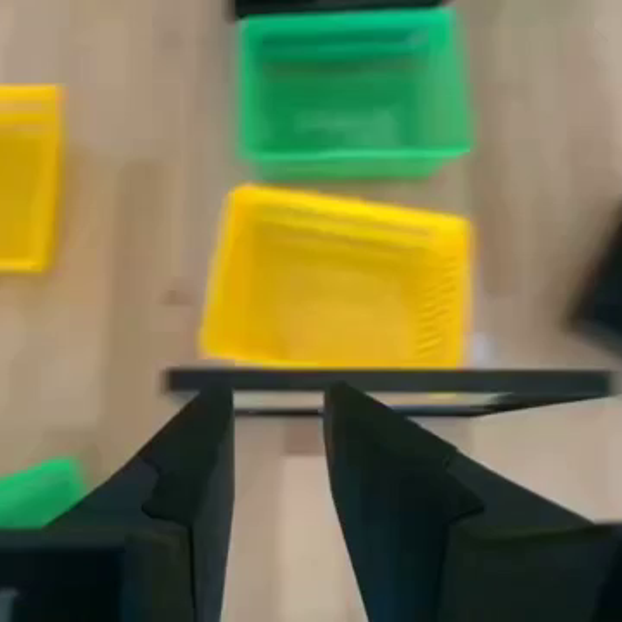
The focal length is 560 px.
Euclidean distance to the green basket located at (356, 92) from fingertips	41.5cm.
remaining end effector advance to the yellow basket located at (341, 270)	31.7cm.
required lateral move for the yellow basket located at (341, 270)	Right.
